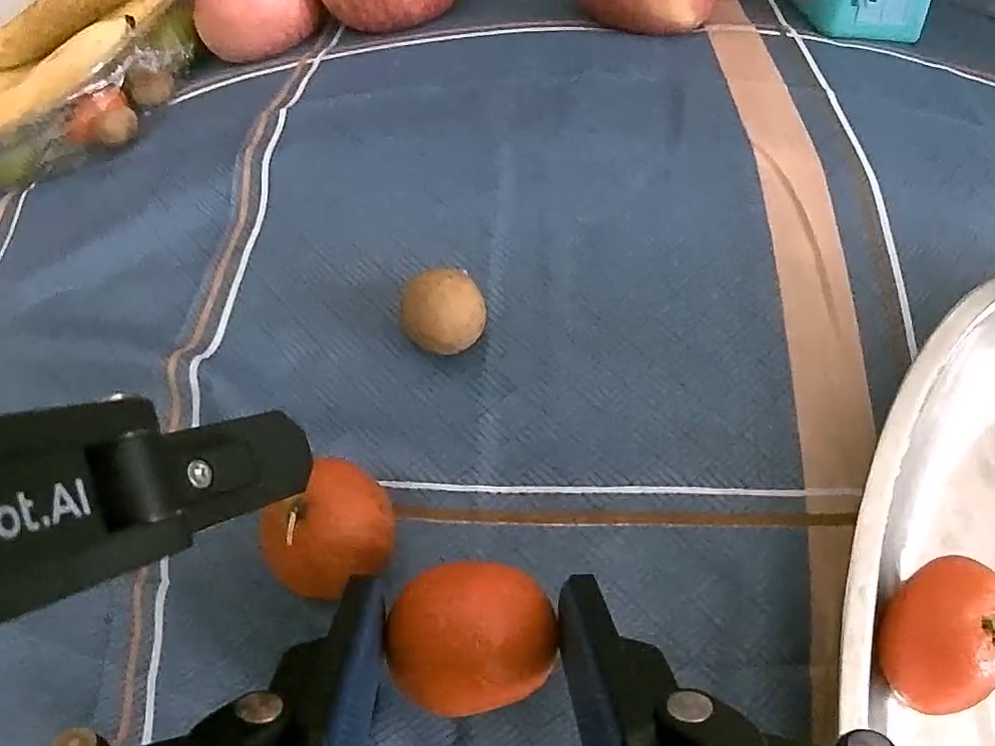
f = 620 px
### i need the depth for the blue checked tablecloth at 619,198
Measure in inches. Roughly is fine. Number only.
8

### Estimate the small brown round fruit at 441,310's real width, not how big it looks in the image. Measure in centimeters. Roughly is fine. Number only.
3

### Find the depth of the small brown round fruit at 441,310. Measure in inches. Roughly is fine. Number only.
7

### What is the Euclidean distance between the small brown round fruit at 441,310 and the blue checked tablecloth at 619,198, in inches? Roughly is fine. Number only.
3

